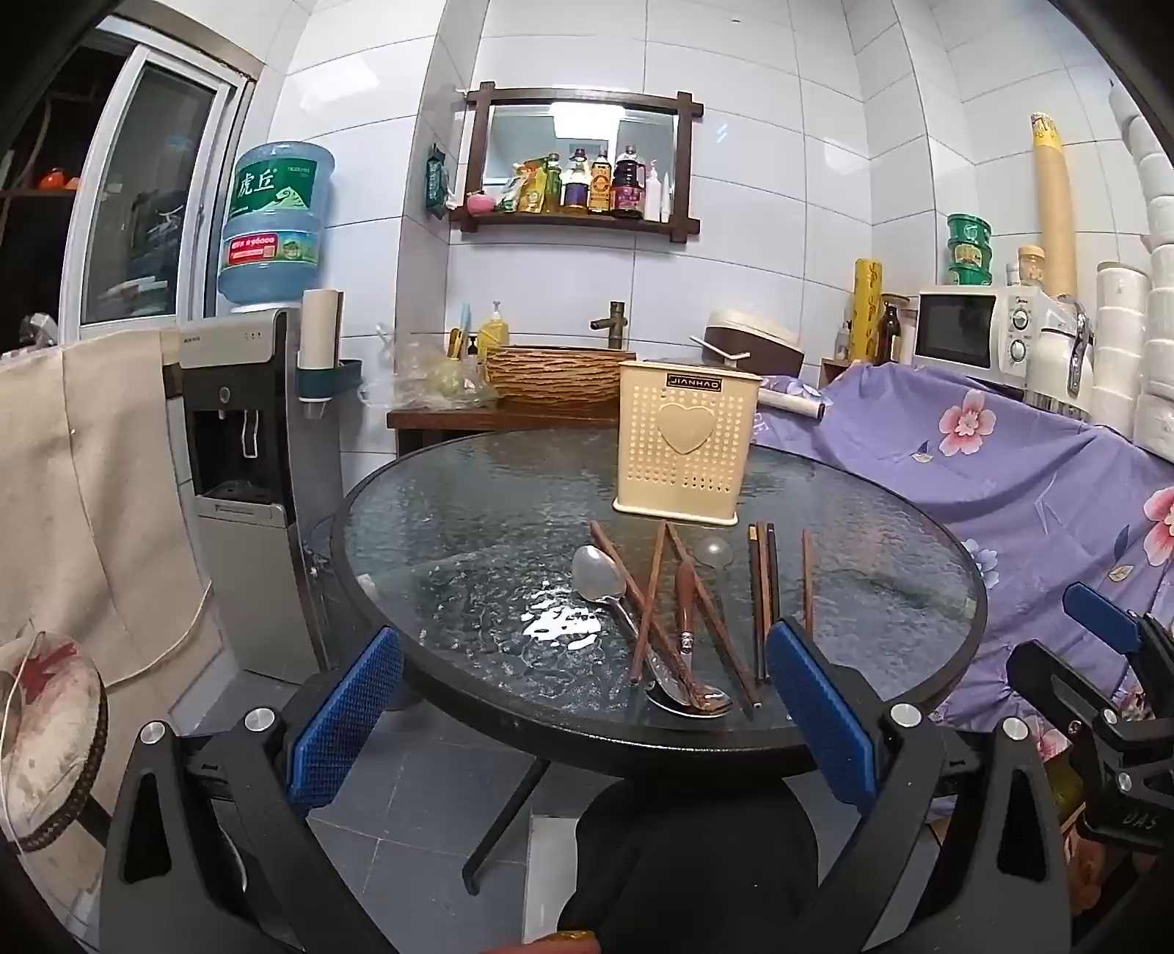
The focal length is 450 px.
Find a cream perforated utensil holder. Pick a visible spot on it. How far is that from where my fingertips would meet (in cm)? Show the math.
Where the fingertips would meet: at (585, 610), depth ~ 13.1 cm
Cream perforated utensil holder: at (687, 419), depth ~ 43.0 cm
Forward = object depth - fingertip depth = 43.0 - 13.1 = 29.9 cm
Right of the fingertips ~ 9.9 cm
Down from the fingertips ~ -10.7 cm
Total distance = sqrt(forward**2 + right**2 + down**2) = sqrt(29.9**2 + 9.9**2 + (-10.7)**2) = 33.3 cm
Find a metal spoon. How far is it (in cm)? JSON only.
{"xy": [596, 581], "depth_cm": 31.8}
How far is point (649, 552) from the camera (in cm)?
39.4
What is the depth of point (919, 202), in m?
0.918
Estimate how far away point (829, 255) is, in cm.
126.2
